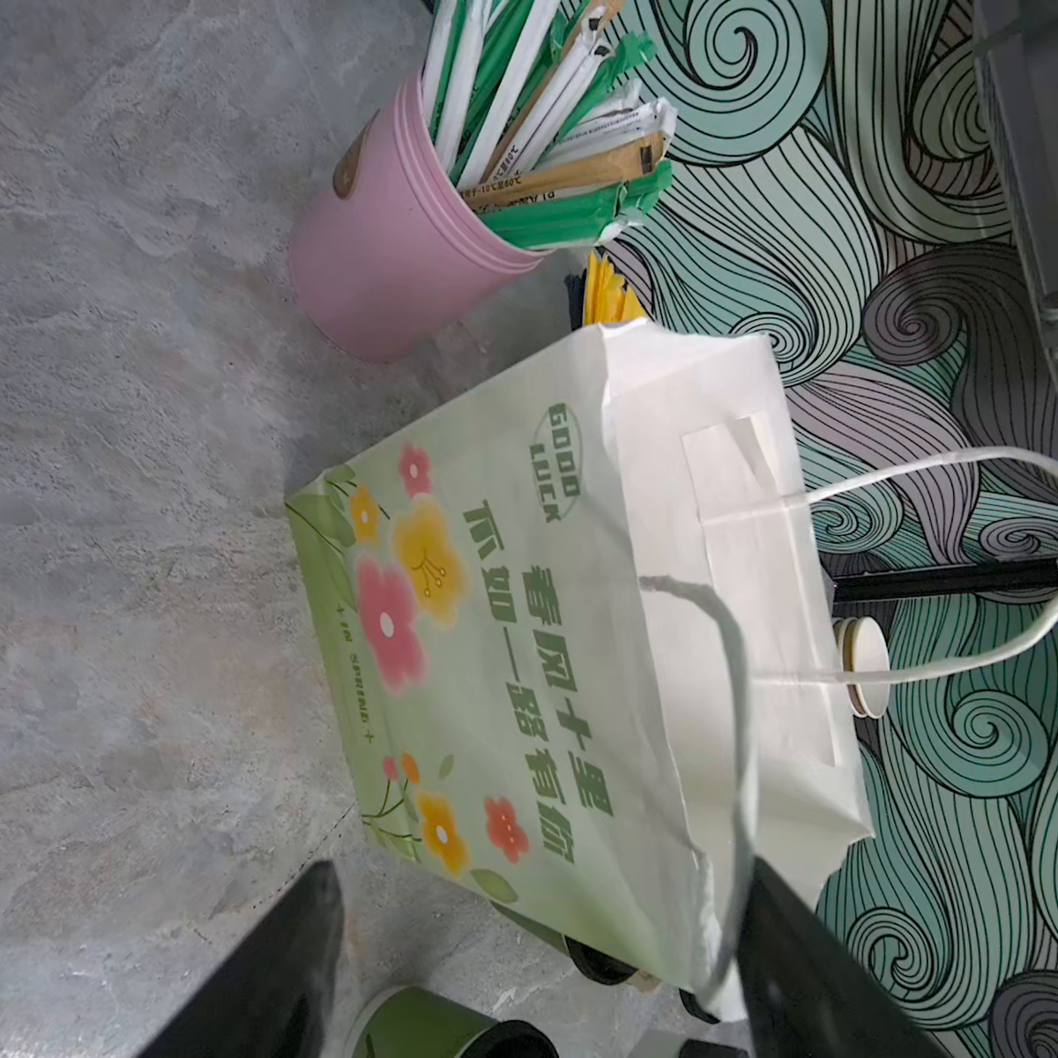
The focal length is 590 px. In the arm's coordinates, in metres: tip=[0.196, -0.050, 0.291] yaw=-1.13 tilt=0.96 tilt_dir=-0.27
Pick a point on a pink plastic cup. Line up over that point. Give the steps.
Pink plastic cup: at (383, 248)
Where the gripper would land: (141, 745)
Gap right in the image ≈ 0.068 m
Gap up in the image ≈ 0.248 m
Image right, in the arm's axes = (cos(yaw), sin(yaw)) = (cos(-1.13), sin(-1.13)) = (0.427, -0.904)
Image up, in the arm's axes = (-sin(yaw), cos(yaw)) = (0.904, 0.427)
Move = gap right · image right + gap up · image up = 0.068 · (0.427, -0.904) + 0.248 · (0.904, 0.427) = (0.253, 0.044) m
Goal = tip + move = (0.196, -0.050) + (0.253, 0.044) = (0.449, -0.006) m
Length of the move = √(0.253² + 0.044²) = 0.257 m
Lined up before moving (within 0.02 m)? 0.257 ≥ 0.02, so no
